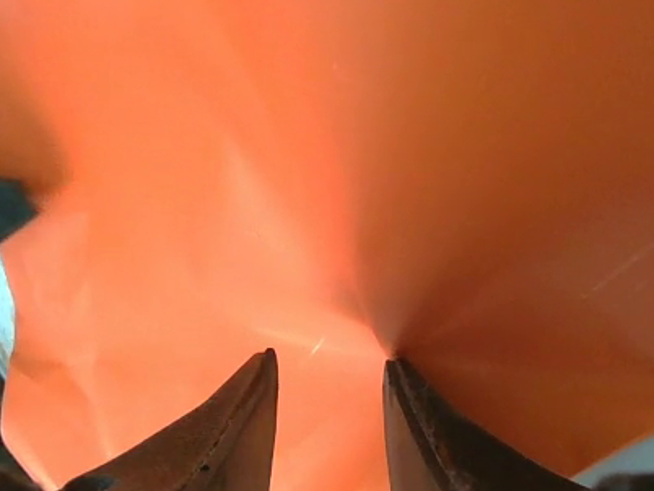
What is the true 3D distance from the surface at <166, 272> to the surface at <301, 204>, in centimetres? Answer in JSON. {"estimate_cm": 5.9}
What is the true 3D distance from the surface at <256, 117> to the surface at <160, 244>, in centimetres? Answer in JSON. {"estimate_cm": 5.6}
What is the true 3D distance from the surface at <116, 67> to the surface at <165, 397>, in centimetres? Answer in JSON. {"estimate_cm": 10.1}
How far is the surface at <166, 272> from where the picture was taken, in centimetres? Answer in JSON. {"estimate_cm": 19.1}
Is it the case that the surface at <256, 117> is closer to the camera than the surface at <165, 397>? Answer in JSON. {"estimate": true}
The surface at <160, 244> is how far from the camera, in centimetres? Answer in JSON. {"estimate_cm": 19.0}
What's the range from the camera to the surface at <301, 204>, in centimetres? Answer in JSON. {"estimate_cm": 15.3}
